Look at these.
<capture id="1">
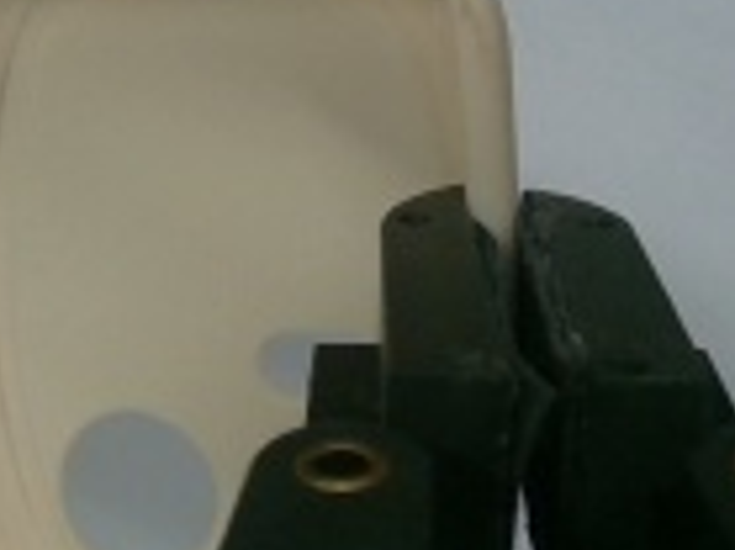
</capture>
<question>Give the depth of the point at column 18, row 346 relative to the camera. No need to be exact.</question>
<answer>Depth: 0.10 m.</answer>
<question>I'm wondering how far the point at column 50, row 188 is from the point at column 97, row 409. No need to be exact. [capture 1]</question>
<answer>My estimate is 0.02 m.</answer>
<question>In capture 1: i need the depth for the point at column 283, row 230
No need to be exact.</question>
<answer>Looks like 0.10 m.</answer>
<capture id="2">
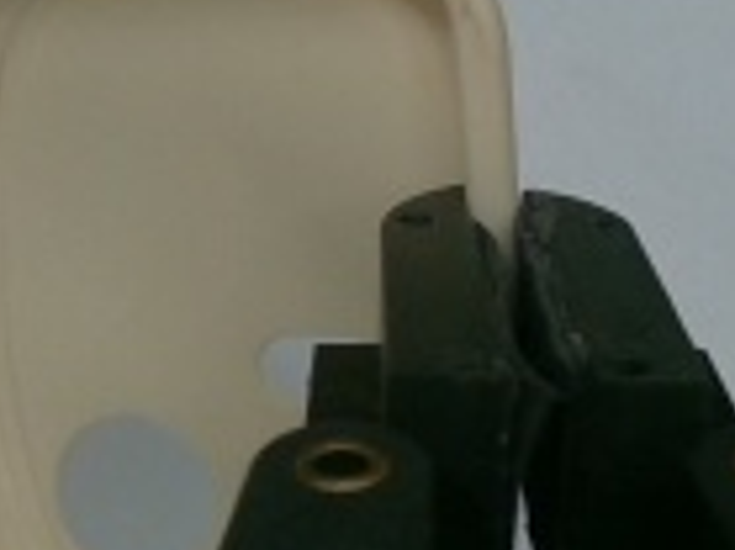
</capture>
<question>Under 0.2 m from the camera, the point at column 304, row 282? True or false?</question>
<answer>true</answer>
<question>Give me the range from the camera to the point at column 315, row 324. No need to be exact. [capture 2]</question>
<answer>Depth: 0.10 m.</answer>
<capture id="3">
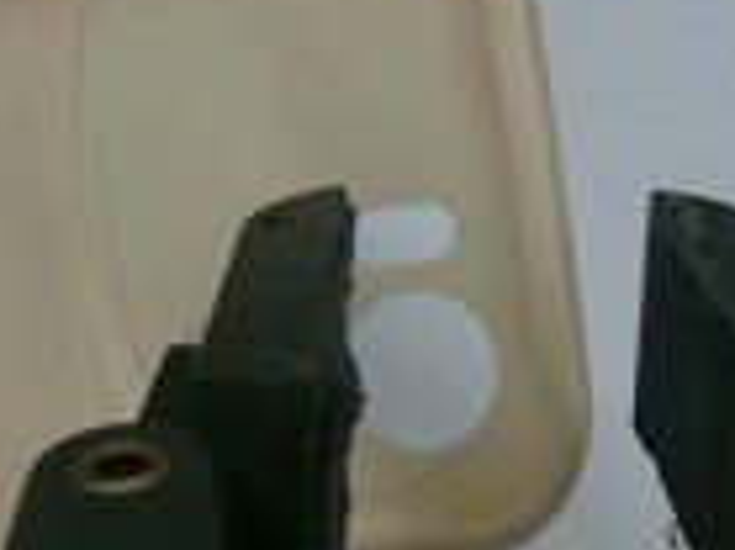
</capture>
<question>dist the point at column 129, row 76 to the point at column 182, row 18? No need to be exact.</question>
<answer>Just about 0.01 m.</answer>
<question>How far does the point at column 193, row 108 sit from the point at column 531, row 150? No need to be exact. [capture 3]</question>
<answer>Approximately 0.04 m.</answer>
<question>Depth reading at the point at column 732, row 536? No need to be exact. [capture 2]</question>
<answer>Looks like 0.06 m.</answer>
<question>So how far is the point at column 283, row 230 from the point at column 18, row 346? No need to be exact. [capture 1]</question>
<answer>Roughly 0.03 m.</answer>
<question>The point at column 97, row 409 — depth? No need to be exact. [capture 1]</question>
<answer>0.10 m.</answer>
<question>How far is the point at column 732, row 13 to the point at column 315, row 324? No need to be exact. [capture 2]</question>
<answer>Roughly 0.25 m in a straight line.</answer>
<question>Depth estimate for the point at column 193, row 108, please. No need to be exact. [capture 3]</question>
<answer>0.14 m from the camera.</answer>
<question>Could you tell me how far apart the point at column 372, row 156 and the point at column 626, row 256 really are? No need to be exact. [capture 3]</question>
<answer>Approximately 0.17 m.</answer>
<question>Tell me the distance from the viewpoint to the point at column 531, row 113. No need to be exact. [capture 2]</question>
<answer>Roughly 0.28 m.</answer>
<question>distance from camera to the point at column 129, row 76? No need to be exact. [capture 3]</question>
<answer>0.14 m.</answer>
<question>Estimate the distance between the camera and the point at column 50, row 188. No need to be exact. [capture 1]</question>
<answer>It's 0.10 m away.</answer>
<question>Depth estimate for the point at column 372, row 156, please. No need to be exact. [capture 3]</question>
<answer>0.14 m or so.</answer>
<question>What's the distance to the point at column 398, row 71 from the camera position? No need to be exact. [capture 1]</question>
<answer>About 0.09 m from the camera.</answer>
